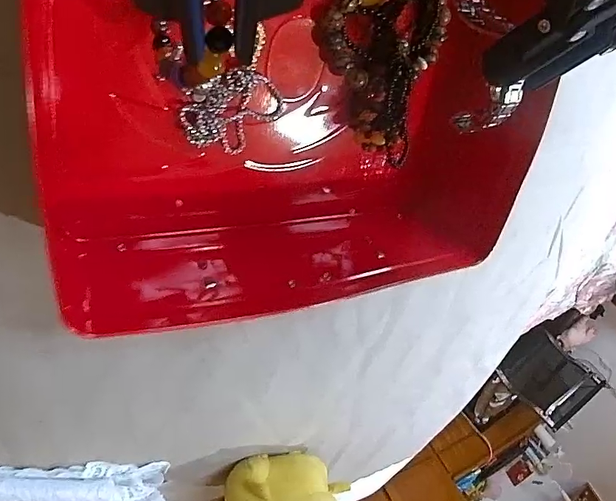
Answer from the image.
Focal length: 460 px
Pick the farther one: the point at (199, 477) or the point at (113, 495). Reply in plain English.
The point at (199, 477) is farther.
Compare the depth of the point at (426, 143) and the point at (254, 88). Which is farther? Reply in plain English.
The point at (426, 143), by depth.
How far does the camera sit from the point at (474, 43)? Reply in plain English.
Estimated at 240mm.
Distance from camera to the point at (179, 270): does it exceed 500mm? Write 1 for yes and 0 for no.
0
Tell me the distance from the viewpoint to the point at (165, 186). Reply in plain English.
Estimated at 221mm.
